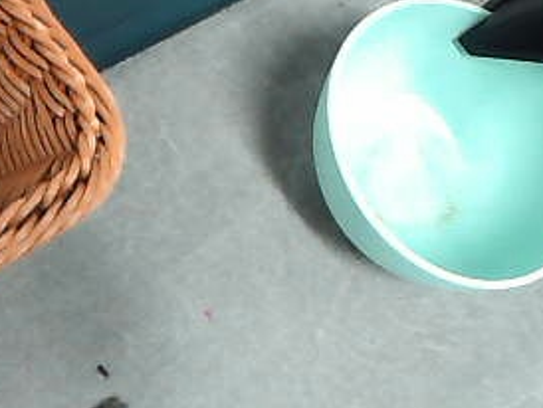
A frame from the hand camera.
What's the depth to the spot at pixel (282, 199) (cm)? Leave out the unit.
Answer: 38
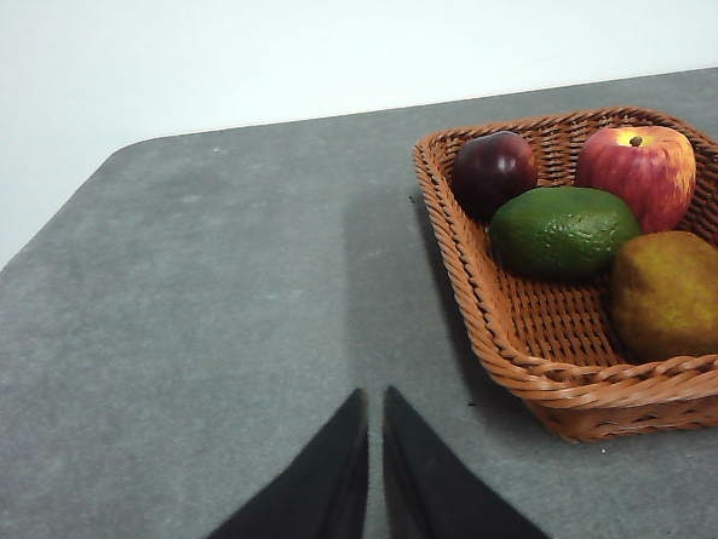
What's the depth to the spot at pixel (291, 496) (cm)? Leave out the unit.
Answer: 8
